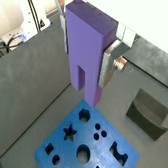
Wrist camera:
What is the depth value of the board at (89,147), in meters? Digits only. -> 0.352
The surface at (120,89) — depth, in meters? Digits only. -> 0.531
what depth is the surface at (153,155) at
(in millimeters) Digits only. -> 396
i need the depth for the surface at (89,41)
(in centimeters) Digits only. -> 12.0
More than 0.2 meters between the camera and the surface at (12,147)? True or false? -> true
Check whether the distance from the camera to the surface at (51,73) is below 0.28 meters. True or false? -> false
